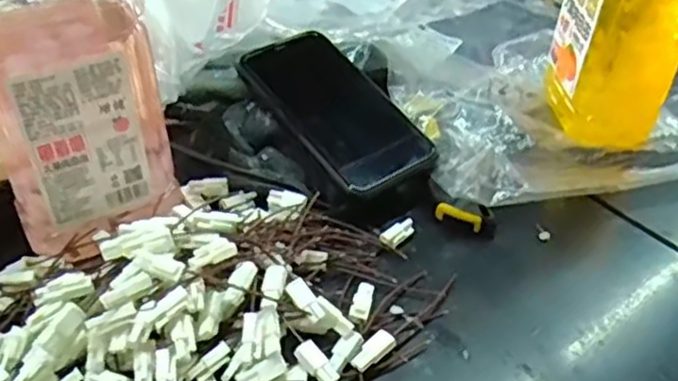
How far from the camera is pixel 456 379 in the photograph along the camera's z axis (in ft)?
1.23

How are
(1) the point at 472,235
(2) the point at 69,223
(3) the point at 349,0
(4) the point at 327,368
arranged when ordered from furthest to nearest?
1. (3) the point at 349,0
2. (1) the point at 472,235
3. (2) the point at 69,223
4. (4) the point at 327,368

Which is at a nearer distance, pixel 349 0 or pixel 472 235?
pixel 472 235

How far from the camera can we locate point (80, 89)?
0.36 m

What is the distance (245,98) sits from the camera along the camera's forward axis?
1.659 ft

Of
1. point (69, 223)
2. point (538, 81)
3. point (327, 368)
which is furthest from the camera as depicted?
point (538, 81)

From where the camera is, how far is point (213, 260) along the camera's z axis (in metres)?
0.37

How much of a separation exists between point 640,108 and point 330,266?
0.858ft

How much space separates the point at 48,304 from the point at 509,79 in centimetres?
38.4

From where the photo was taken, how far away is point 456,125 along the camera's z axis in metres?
0.51

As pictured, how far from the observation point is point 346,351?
0.37 m

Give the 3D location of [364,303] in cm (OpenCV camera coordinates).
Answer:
(1.4, 6.4, 39.5)

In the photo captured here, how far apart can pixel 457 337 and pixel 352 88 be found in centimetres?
19.7

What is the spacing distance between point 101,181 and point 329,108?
0.16 metres

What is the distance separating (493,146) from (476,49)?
6.88 inches

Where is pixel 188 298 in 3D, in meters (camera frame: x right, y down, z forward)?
(-0.077, 0.055, 0.357)

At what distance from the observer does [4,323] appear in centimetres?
37.9

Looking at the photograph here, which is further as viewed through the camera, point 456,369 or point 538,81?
point 538,81

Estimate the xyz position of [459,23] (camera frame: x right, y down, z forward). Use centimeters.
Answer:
(11.5, -16.0, 67.0)

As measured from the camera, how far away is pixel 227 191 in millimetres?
464

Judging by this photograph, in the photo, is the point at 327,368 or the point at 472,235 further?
the point at 472,235

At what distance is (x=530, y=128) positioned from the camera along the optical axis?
51.9 cm

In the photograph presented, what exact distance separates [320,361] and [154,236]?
11.0 cm
